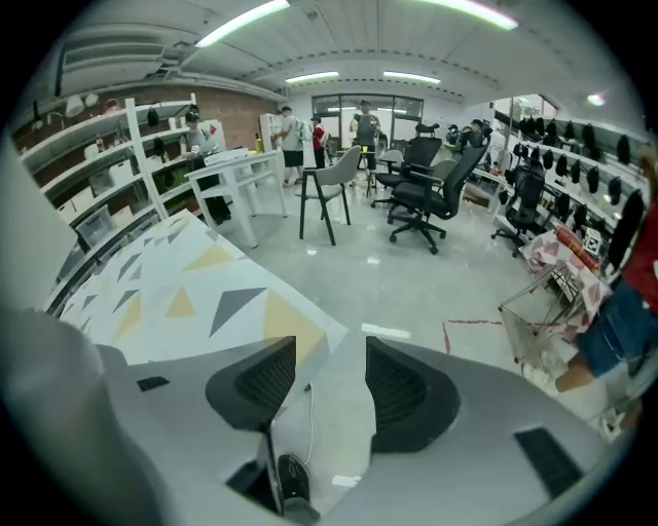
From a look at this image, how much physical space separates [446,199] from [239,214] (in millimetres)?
1760

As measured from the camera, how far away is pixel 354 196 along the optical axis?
2.465 m

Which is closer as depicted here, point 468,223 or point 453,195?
point 453,195

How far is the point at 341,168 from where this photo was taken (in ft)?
3.350

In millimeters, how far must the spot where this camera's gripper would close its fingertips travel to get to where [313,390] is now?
719

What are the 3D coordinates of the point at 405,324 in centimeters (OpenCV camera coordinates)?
(43.4, 34.6, 80.4)

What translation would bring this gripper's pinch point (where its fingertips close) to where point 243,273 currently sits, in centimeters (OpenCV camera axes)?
(-11.9, -3.8, 10.5)

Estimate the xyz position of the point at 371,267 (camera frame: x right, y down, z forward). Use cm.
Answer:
(32.3, 3.3, 116.7)

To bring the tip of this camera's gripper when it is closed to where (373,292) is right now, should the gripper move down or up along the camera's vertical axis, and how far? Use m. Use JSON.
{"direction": "down", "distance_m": 0.137}

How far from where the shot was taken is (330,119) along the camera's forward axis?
158.57 inches

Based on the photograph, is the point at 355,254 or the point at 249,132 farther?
the point at 249,132

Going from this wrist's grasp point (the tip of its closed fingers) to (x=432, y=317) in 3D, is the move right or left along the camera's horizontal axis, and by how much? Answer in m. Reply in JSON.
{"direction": "right", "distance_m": 0.625}

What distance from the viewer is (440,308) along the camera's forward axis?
0.852 m

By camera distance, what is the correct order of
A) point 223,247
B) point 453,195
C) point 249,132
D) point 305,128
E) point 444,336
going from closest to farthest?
point 223,247
point 444,336
point 453,195
point 305,128
point 249,132

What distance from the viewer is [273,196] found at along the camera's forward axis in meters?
2.677

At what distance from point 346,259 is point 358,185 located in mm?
2452

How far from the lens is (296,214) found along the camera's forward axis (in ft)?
6.491

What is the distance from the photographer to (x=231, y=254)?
0.786 feet

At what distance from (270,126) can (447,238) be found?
5129 millimetres

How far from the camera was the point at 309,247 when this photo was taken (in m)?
1.398

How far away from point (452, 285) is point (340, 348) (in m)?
0.936

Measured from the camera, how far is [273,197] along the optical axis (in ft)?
8.602

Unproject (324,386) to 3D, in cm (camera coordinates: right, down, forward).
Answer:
(-2.2, 56.3, 60.3)

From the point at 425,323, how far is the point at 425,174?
58.34 inches

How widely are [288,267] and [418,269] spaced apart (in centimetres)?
102.4

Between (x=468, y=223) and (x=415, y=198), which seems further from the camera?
(x=468, y=223)

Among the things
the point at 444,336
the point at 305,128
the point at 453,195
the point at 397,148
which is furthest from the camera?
the point at 397,148
